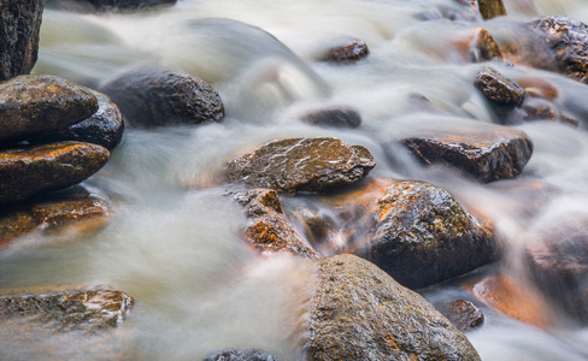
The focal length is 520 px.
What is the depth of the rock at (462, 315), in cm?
428.1
